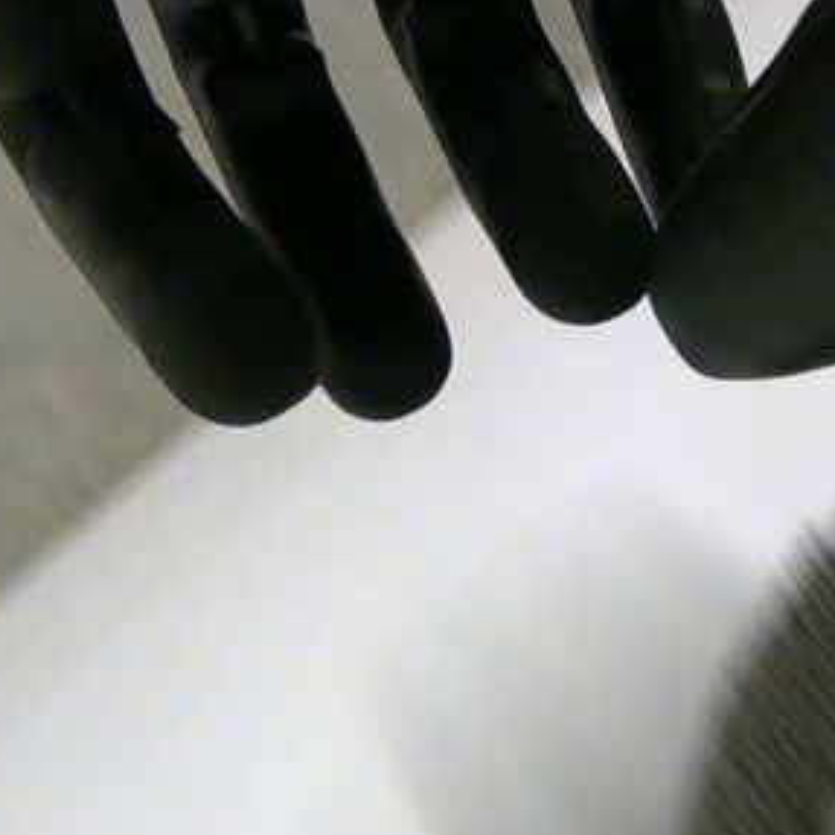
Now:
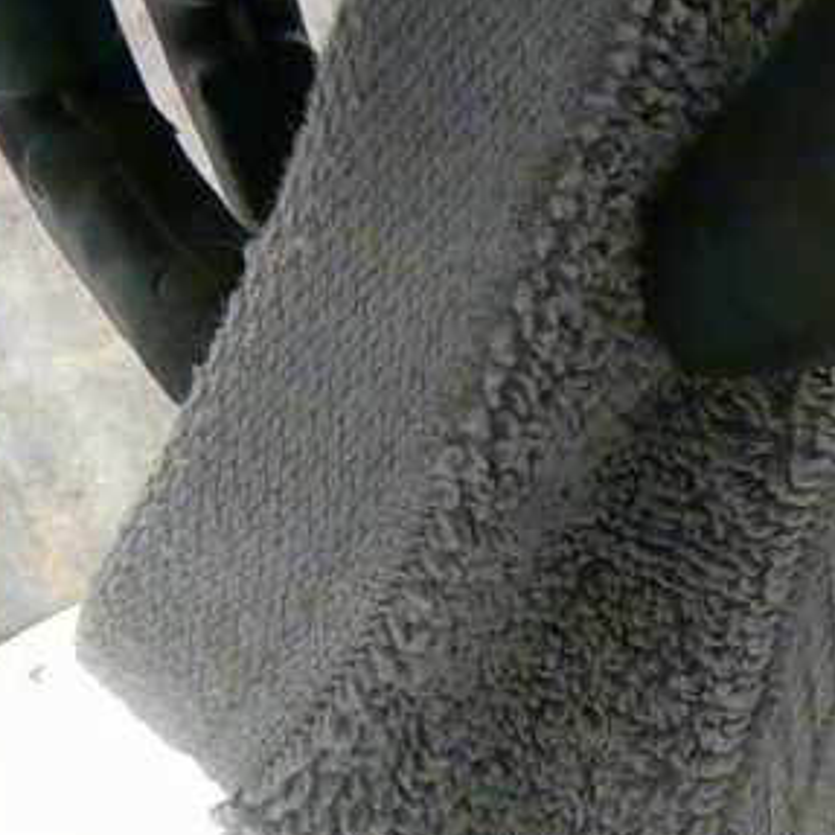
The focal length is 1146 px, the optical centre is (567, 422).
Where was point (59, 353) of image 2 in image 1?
out of view
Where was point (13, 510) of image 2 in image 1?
out of view
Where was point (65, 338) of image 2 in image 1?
out of view
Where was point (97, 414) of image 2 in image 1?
out of view
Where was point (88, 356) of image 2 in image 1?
out of view
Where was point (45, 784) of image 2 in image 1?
out of view
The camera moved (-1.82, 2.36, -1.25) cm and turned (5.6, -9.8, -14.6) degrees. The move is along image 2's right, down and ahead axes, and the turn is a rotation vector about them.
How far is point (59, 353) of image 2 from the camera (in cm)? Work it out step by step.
In image 1: out of view, so can't triangulate
Estimated depth ~ 61.7 cm
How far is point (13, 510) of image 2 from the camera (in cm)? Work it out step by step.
In image 1: out of view, so can't triangulate
Estimated depth ~ 63.2 cm
